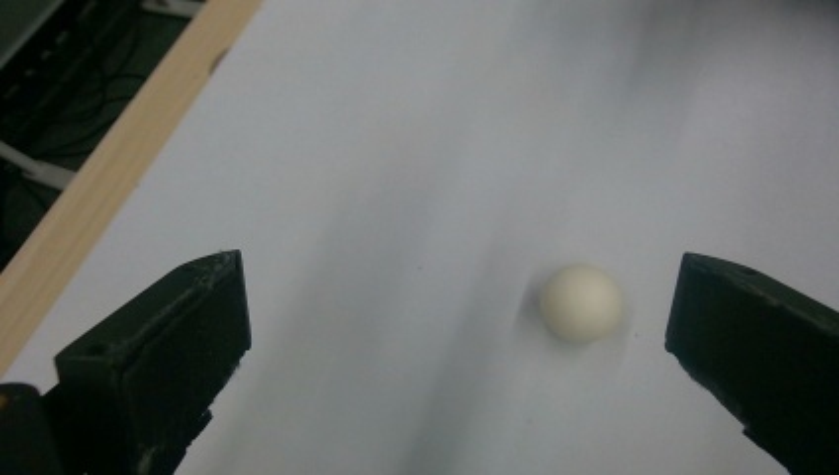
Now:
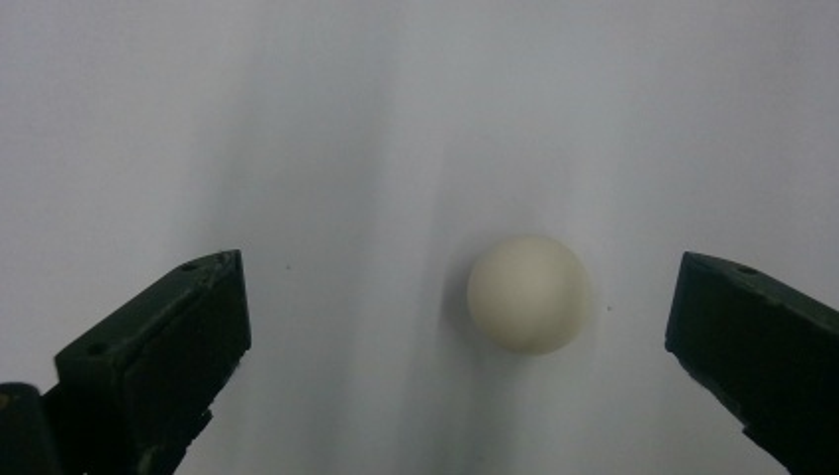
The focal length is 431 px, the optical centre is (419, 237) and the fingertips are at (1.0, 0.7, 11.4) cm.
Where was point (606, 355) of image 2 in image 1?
[630, 367]
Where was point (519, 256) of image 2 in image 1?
[576, 274]
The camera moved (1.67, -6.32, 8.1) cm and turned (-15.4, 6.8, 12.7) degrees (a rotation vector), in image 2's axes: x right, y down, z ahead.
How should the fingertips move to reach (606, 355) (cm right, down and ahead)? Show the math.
In image 1: (630, 367)
Lens distortion: small
Corrected for the turn = (630, 367) rotated by (15.4, -6.8, -12.7) degrees = (574, 205)
Parallax in y = 205 − 355 = -150 px
Pixels from centre = 205 − 237 = -32 px
Depth = (focal length × move down − pixels from centre × move ahead) / parallax = (431 × (-6.32) − (-32) × 8.1) / (-150) = (-2723.92 − (-259.2)) / (-150) = -2464.72 / (-150) = 16.4 cm
Right of the camera = (x − centre x) × depth / focal length = (606 − 419) × 16.4 / 431 = 7.1 cm
Down from the camera = (y − centre y) × depth / focal length = (355 − 237) × 16.4 / 431 = 4.5 cm
From the fingertips = (right, down, depth) − fingertips = (7.1, 4.5, 16.4) − (1.0, 0.7, 11.4) = (6.1, 3.8, 5.0) cm
Between the fingers? no
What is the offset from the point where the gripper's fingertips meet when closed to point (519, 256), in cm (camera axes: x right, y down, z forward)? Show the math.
In image 1: (576, 274)
Lens distortion: small
Corrected for the turn = (576, 274) rotated by (15.4, -6.8, -12.7) degrees = (515, 129)
Parallax in y = 129 − 256 = -127 px
Pixels from centre = 129 − 237 = -108 px
Depth = (focal length × move down − pixels from centre × move ahead) / parallax = (431 × (-6.32) − (-108) × 8.1) / (-127) = (-2723.92 − (-874.8)) / (-127) = -1849.12 / (-127) = 14.6 cm
Right of the camera = (x − centre x) × depth / focal length = (519 − 419) × 14.6 / 431 = 3.4 cm
Down from the camera = (y − centre y) × depth / focal length = (256 − 237) × 14.6 / 431 = 0.6 cm
From the fingertips = (right, down, depth) − fingertips = (3.4, 0.6, 14.6) − (1.0, 0.7, 11.4) = (2.4, -0.1, 3.2) cm
Between the fingers? no
